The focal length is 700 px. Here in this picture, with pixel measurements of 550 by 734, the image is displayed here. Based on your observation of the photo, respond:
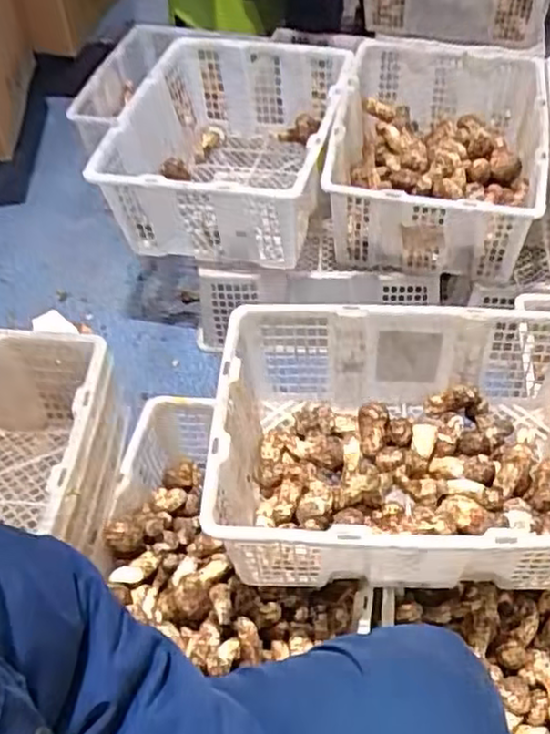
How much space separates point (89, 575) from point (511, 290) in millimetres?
1026

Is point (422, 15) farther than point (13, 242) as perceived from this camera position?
Yes

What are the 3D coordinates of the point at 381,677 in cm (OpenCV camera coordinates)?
(7.3, 21.5, 45.5)

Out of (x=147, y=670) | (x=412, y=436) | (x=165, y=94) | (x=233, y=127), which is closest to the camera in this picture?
(x=147, y=670)

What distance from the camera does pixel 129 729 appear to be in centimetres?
36.9

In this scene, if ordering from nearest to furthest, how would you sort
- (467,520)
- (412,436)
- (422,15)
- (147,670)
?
1. (147,670)
2. (467,520)
3. (412,436)
4. (422,15)

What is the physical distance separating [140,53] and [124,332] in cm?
84.0

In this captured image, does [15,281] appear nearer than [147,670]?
No

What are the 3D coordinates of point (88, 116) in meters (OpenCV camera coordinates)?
(-0.379, -0.510, 1.653)

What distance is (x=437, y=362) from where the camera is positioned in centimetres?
98.5

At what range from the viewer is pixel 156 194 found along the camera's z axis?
1.24m

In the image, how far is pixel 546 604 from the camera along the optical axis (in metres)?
0.86

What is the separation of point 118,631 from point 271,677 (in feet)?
0.45

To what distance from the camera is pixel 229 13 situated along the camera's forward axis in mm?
2194

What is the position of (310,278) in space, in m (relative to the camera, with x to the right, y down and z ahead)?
(0.069, -0.150, 1.290)

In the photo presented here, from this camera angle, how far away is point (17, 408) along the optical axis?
1071 millimetres

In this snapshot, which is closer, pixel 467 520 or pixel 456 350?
pixel 467 520

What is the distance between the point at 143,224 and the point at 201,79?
1.516 ft

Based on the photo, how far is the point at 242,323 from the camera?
92.1cm

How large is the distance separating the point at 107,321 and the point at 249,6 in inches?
44.16

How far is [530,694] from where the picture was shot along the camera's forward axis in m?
0.80

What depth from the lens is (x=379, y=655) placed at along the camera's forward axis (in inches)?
18.62

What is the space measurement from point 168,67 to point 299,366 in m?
0.89
